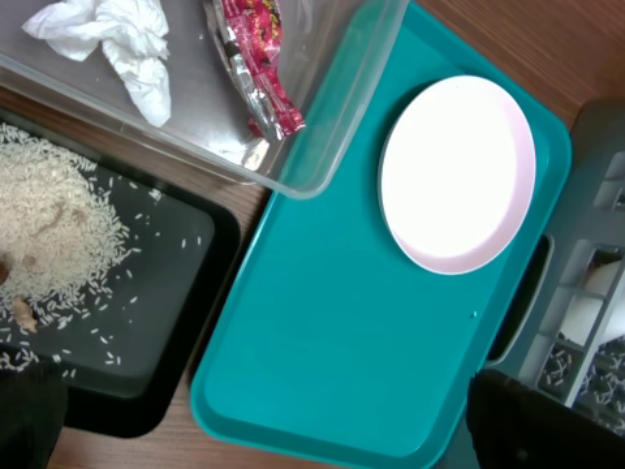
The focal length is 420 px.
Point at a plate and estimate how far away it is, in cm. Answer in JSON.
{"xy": [458, 154], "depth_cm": 41.3}
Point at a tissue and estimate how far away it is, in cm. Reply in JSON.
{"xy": [77, 24], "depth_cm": 25.4}
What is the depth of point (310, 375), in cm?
39.7
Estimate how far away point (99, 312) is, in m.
0.321
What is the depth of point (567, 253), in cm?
43.2
